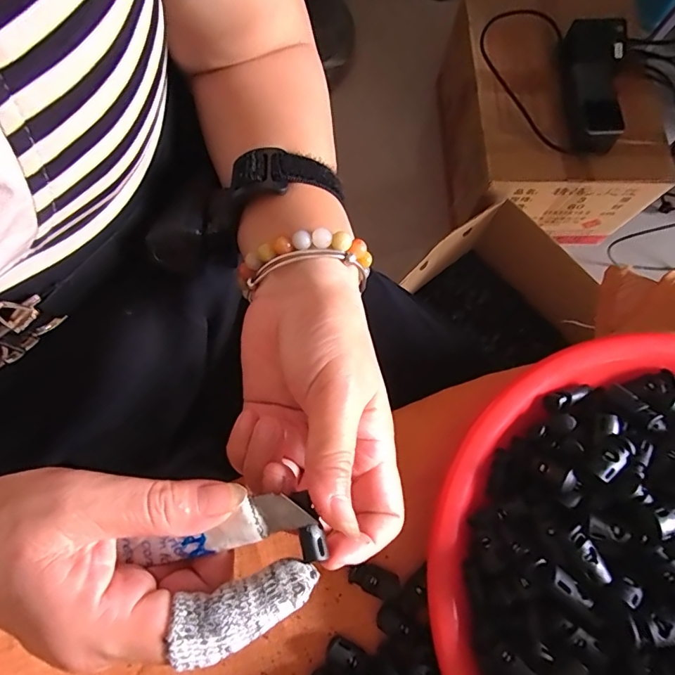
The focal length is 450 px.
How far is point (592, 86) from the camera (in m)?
0.641
